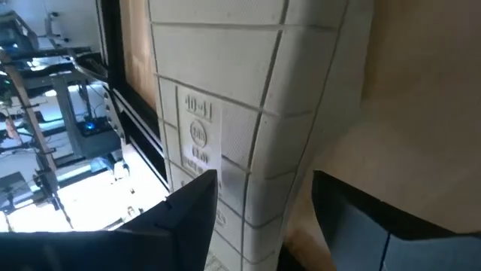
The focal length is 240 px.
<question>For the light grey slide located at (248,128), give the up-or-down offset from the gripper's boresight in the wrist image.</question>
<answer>up: 3 centimetres</answer>
